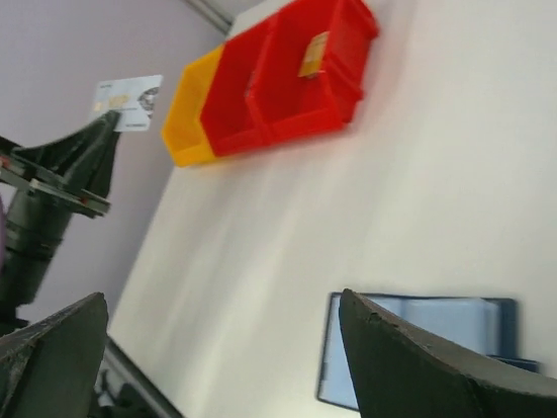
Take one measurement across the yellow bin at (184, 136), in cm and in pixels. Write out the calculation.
Actual size ≈ 18.7 cm
Edges: (187, 165), (193, 61)
Apparent size = √((193 - 187)² + (165 - 61)²) = 104 px
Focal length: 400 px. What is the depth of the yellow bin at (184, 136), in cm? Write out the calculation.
Depth = focal length · actual size / apparent size = 400 · 18.7 / 104 = 71.9 cm
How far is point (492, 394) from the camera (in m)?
0.064
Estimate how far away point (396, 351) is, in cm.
10.0
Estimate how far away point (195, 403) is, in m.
0.506
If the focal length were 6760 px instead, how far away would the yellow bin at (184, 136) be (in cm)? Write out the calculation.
Depth = focal length · actual size / apparent size = 6760 · 18.7 / 104 = 1215.5 cm
